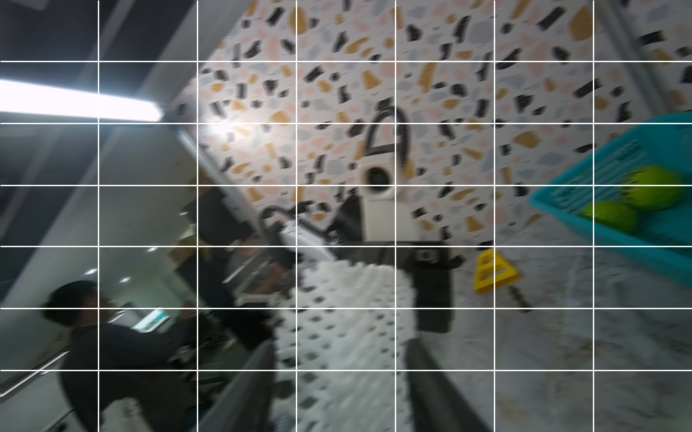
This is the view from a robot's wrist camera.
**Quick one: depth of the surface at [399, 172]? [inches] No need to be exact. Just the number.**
7

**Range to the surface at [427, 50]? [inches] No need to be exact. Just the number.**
26

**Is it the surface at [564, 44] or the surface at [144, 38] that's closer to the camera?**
surface at [564, 44]

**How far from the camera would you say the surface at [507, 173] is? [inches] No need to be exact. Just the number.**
27

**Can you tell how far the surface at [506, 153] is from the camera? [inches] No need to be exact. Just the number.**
26

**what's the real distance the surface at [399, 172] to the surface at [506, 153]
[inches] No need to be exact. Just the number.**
25

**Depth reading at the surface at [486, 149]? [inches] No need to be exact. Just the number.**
27

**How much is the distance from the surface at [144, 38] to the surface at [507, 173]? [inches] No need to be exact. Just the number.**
100

